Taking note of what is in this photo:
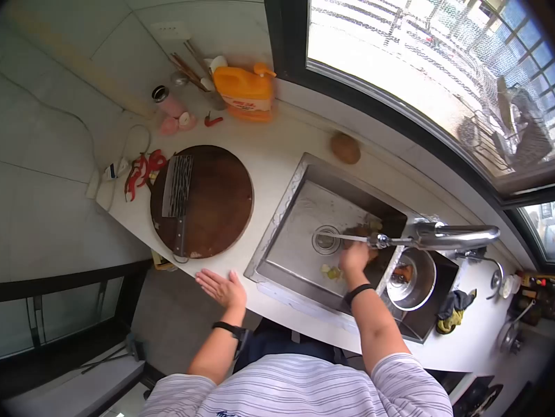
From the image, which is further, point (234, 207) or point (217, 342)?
point (234, 207)

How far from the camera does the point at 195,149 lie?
0.616 m

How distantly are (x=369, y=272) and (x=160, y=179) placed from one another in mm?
783

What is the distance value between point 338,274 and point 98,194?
3.319 ft

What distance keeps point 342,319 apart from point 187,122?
80.4 cm

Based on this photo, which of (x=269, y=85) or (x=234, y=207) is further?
(x=234, y=207)

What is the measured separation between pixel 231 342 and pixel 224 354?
3.9 cm

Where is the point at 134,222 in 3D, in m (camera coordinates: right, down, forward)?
(-0.502, 0.054, 0.630)

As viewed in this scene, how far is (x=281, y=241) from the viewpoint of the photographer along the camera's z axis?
797mm

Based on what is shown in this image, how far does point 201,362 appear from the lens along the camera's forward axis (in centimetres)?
36.1

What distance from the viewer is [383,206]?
76.6 centimetres

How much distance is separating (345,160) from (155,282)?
149.0 centimetres

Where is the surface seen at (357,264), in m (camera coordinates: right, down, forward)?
(0.237, 0.163, 0.586)

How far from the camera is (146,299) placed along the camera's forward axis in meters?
1.325

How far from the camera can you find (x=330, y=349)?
0.535m

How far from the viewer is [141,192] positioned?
25.16 inches

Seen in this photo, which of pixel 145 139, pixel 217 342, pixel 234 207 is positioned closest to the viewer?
pixel 217 342

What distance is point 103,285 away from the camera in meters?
1.048

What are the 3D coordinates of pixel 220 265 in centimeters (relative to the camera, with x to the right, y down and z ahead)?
(-16.8, 17.1, 60.6)

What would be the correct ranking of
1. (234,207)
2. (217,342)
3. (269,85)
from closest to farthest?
(217,342) < (269,85) < (234,207)

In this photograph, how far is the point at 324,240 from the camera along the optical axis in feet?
2.660

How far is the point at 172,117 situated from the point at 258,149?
1.084ft
